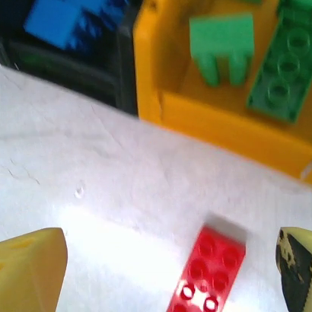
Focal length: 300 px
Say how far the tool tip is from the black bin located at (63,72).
About 15.3 centimeters straight-line.
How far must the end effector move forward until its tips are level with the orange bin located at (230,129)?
Something like 8.4 centimeters.
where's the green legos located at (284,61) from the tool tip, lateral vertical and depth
I'd say 7.0 centimeters to the right, 3.0 centimeters up and 11.5 centimeters forward.
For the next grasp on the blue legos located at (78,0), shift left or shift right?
Looks like left.
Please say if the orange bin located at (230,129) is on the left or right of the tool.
Right, no doubt.
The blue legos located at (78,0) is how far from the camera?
21.1 centimeters or so.
